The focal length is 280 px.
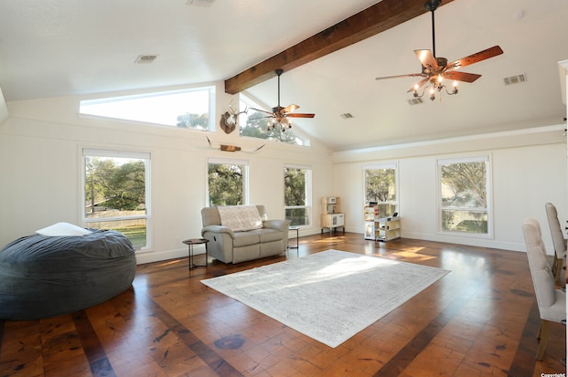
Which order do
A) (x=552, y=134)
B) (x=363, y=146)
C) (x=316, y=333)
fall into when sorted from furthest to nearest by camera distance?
1. (x=363, y=146)
2. (x=552, y=134)
3. (x=316, y=333)

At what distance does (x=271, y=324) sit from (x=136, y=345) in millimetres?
1166

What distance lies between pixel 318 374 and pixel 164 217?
423 cm

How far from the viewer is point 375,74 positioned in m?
4.92

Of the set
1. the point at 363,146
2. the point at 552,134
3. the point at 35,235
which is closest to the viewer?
the point at 35,235

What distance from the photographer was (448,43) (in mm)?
3957

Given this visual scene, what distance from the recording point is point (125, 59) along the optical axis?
3.46 m

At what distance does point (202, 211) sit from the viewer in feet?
17.6

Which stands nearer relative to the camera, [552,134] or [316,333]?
[316,333]

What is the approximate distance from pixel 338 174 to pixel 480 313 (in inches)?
246

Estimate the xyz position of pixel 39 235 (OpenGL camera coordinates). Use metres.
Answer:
(-2.97, -0.57, -3.48)

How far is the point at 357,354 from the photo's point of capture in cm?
220

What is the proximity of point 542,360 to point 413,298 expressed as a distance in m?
1.30

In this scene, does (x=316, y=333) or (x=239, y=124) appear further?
(x=239, y=124)

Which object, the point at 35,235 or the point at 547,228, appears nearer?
the point at 35,235

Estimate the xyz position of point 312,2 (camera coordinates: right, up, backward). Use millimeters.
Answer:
(309, 2030, -3085)

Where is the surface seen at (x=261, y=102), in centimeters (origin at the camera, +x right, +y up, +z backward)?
(-57, 214, -706)

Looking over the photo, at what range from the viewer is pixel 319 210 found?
8.41 metres

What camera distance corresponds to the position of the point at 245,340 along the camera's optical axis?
2437 millimetres

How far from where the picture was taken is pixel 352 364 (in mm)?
2074

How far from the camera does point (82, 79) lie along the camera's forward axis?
3806mm

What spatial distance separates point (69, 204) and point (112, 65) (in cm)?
228

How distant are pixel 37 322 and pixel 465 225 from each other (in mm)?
7572
